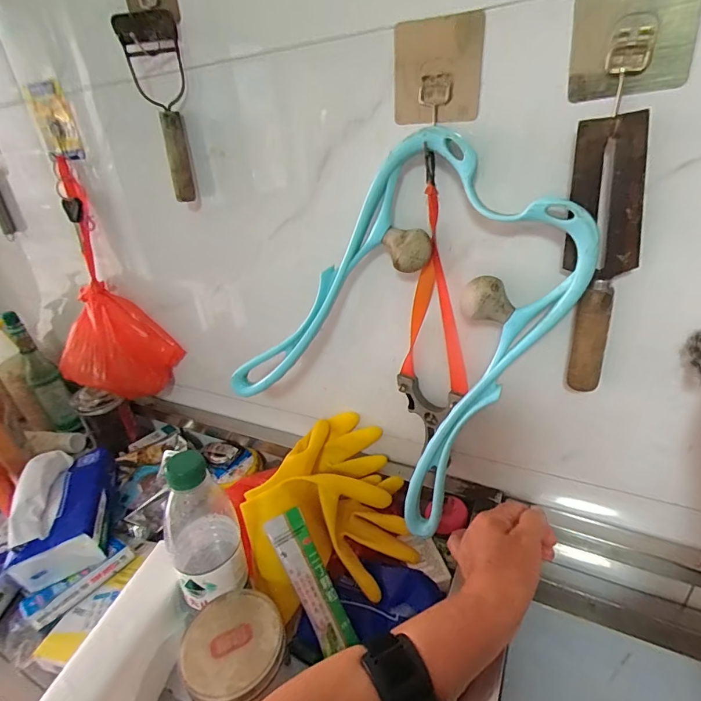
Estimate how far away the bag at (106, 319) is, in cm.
57.2
